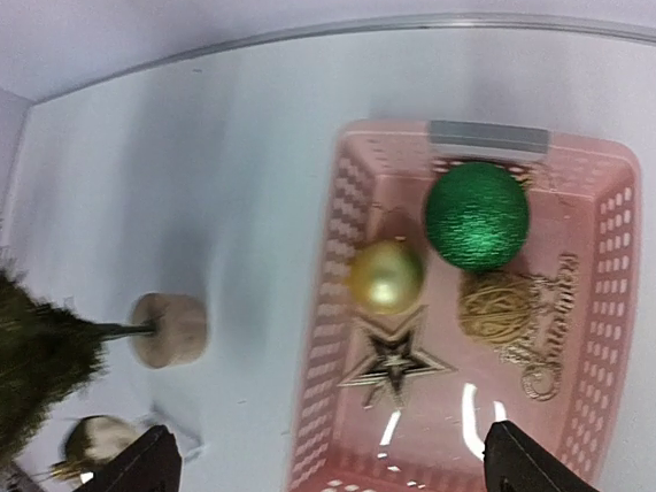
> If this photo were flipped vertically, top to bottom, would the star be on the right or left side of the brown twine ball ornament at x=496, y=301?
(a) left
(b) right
a
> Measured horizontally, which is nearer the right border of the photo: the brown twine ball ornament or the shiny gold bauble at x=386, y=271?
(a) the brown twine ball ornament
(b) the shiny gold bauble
a
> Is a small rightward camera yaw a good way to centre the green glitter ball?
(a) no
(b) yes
b
